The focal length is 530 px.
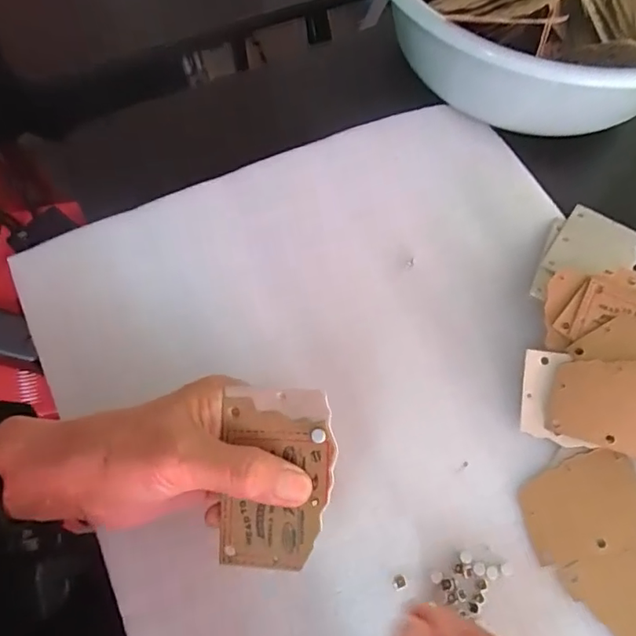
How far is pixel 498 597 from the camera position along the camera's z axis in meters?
0.277

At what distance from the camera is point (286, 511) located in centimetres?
24.5

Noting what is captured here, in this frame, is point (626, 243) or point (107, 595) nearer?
point (107, 595)

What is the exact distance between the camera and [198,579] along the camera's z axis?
288mm

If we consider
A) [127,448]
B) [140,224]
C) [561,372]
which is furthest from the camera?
[140,224]

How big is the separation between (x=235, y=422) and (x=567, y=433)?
0.200m

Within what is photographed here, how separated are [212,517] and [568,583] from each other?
0.198 m

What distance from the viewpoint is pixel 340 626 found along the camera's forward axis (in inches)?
10.95

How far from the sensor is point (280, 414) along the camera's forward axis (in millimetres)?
252

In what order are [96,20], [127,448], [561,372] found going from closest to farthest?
[127,448] → [561,372] → [96,20]

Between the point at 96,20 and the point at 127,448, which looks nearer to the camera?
the point at 127,448

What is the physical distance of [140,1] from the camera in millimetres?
643

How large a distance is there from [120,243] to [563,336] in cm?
30.0

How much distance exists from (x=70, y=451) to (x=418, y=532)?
7.40 inches

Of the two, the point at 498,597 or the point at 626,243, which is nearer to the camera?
the point at 498,597

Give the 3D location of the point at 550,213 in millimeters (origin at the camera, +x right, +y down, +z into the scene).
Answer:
(177, -78, 395)

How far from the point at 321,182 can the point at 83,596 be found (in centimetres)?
29.8

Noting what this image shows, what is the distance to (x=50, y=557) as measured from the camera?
283 millimetres

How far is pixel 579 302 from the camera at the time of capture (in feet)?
1.076

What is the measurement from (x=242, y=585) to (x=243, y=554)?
54 mm

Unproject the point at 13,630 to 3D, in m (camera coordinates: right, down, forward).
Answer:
(-0.156, 0.162, 0.272)

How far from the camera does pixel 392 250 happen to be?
1.222 feet

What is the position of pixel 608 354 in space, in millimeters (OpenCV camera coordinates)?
(179, 23, 316)
